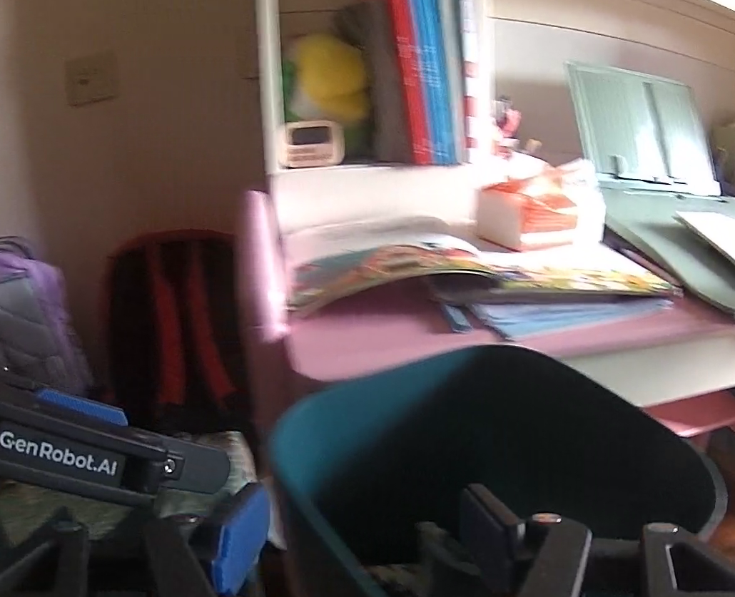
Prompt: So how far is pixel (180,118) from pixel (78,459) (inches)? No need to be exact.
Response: They're about 32 in apart.

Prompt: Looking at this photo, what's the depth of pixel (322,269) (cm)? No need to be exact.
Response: 52 cm from the camera.

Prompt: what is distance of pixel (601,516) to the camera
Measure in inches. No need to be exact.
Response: It's 13 in away.

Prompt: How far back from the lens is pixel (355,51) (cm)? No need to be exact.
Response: About 70 cm.

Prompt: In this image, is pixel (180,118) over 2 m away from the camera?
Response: no

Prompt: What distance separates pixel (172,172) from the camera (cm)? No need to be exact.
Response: Roughly 85 cm from the viewpoint.

